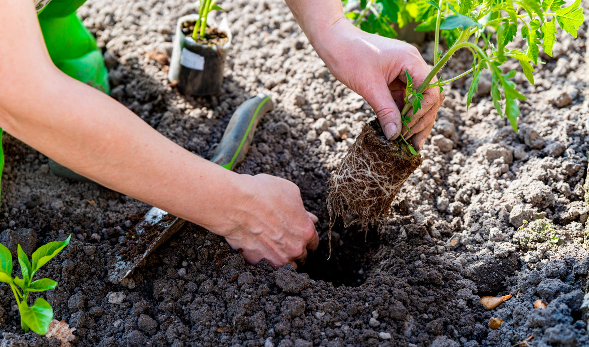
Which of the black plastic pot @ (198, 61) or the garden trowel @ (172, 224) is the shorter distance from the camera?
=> The garden trowel, it seems.
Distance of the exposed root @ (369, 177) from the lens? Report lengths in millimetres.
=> About 560 mm from the camera.
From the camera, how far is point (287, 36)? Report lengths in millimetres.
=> I'd estimate 850 mm.
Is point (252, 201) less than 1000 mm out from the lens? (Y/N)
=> Y
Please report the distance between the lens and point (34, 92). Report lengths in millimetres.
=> The camera is 422 mm from point (34, 92).
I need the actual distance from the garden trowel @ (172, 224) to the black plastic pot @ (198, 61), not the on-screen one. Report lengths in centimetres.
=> Roughly 24.3 cm.
